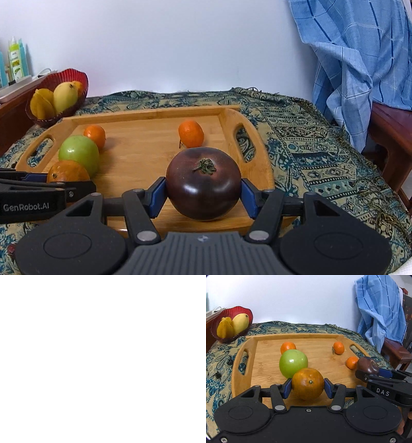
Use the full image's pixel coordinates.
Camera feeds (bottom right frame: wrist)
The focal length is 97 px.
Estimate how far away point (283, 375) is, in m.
0.188
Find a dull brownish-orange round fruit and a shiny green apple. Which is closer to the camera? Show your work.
Dull brownish-orange round fruit: at (308, 383), depth ≈ 12.9 cm
Shiny green apple: at (293, 363), depth ≈ 17.2 cm
Depths: 12.9 < 17.2
Answer: dull brownish-orange round fruit
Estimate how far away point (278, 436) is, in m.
0.035
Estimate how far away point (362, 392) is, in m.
0.083
